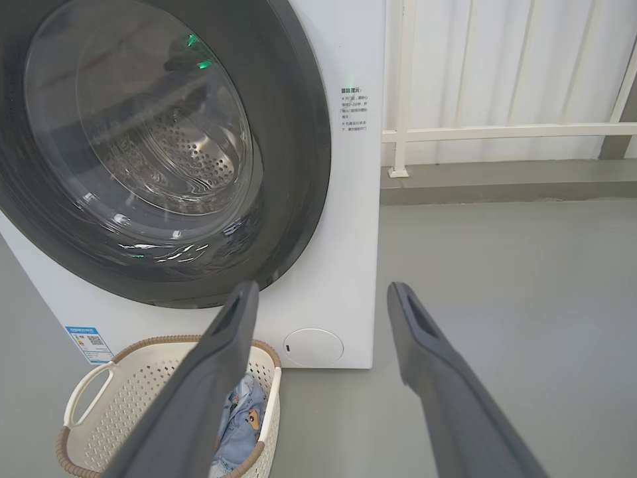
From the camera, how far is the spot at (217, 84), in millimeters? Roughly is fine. 378 millimetres
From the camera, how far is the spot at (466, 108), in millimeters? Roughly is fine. 1165 millimetres
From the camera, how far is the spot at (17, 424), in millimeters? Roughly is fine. 562 millimetres
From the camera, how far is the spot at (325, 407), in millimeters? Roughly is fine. 560 millimetres
